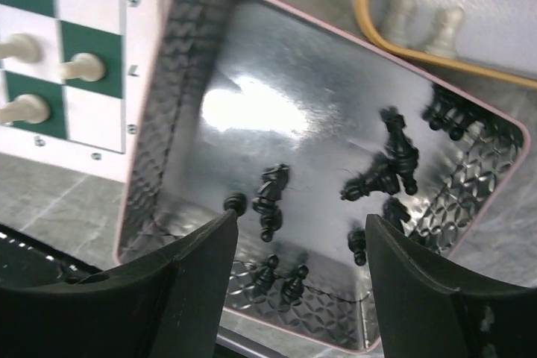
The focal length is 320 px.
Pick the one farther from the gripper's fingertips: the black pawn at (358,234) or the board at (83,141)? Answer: the board
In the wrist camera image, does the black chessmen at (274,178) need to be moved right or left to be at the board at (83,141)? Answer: left
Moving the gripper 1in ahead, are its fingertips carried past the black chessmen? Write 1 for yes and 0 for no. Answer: 0
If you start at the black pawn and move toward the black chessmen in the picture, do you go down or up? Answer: up
